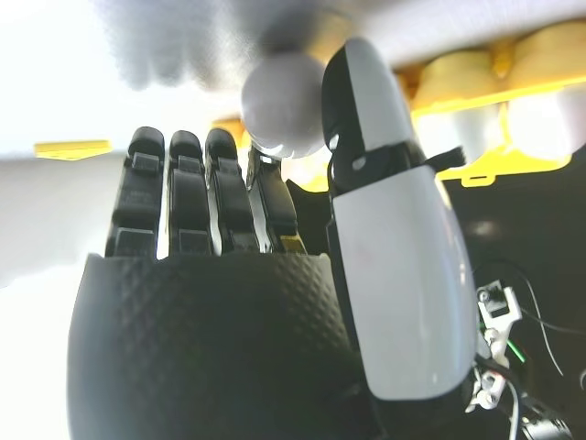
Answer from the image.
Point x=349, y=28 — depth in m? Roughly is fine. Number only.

0.11

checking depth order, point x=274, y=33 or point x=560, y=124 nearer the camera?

point x=274, y=33

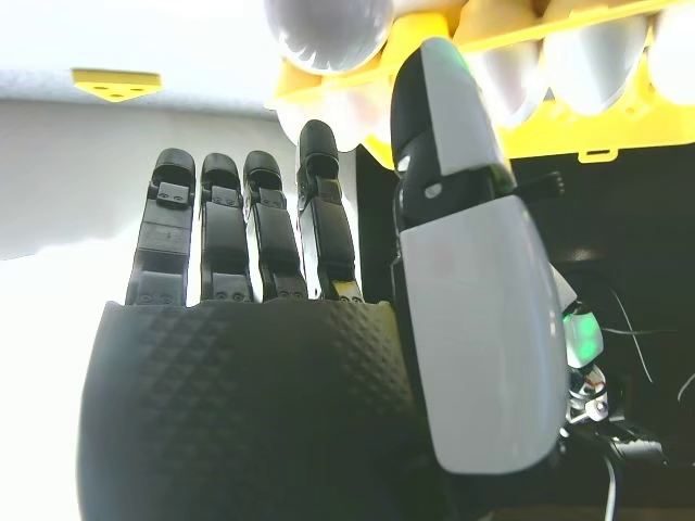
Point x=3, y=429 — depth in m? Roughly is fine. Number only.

0.26

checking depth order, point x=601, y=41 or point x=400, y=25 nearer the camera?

point x=601, y=41

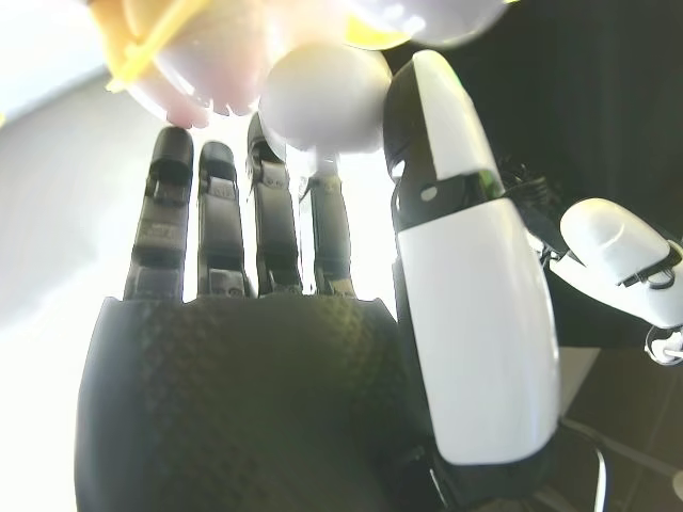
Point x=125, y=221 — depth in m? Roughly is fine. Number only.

0.31

